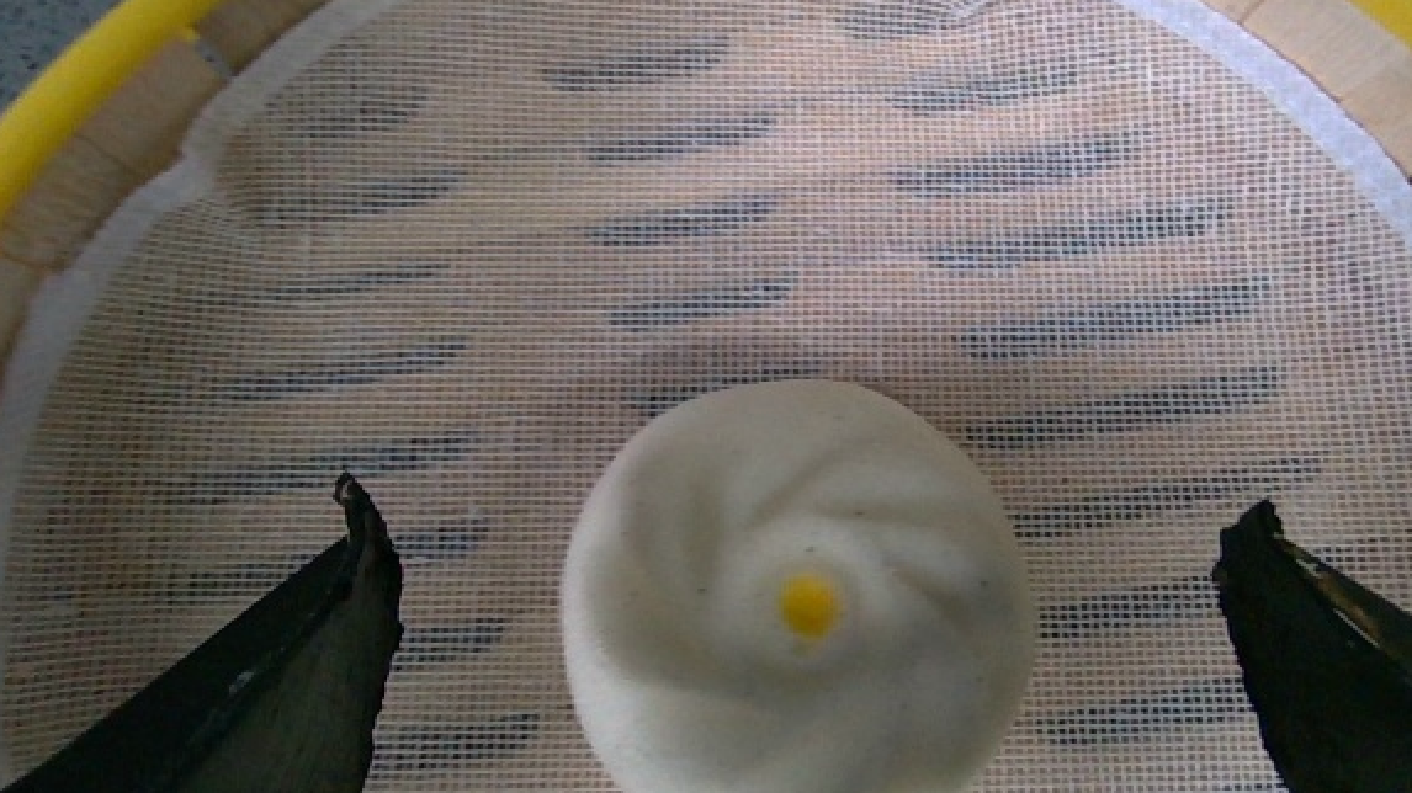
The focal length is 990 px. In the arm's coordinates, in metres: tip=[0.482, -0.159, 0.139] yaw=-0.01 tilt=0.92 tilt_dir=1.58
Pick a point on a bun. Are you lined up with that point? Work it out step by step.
Bun: at (797, 614)
Where the gripper would land if it went straight down: (799, 557)
Gap right in the picture ≈ 0.000 m
Gap up in the picture ≈ -0.005 m
Picture right, in the arm's axes = (cos(yaw), sin(yaw)) = (cos(-0.01), sin(-0.01)) = (1.000, -0.010)
Picture up, in the arm's axes = (-sin(yaw), cos(yaw)) = (0.010, 1.000)
Move = gap right · picture right + gap up · picture up = 0.000 · (1.000, -0.010) + (-0.005) · (0.010, 1.000) = (0.000, -0.005) m
Target = tip + move = (0.482, -0.159) + (0.000, -0.005) = (0.482, -0.164) m
Distance to move = √(0.000² + (-0.005)²) = 0.005 m
Lined up (within 0.02 m)? 0.005 < 0.02, so yes
